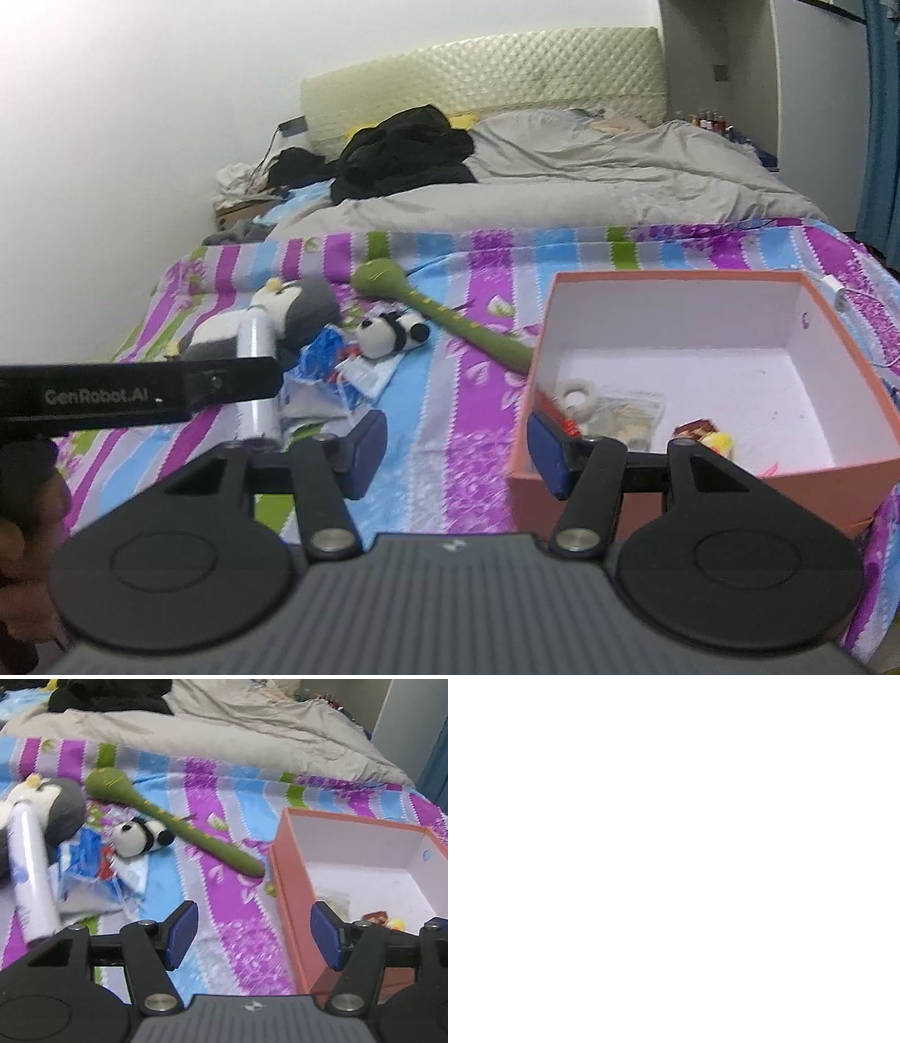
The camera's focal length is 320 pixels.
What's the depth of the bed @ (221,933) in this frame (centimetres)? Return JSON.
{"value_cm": 45.1}
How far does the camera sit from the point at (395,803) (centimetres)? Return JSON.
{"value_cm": 84.3}
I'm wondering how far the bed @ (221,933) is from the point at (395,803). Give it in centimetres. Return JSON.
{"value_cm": 70.4}
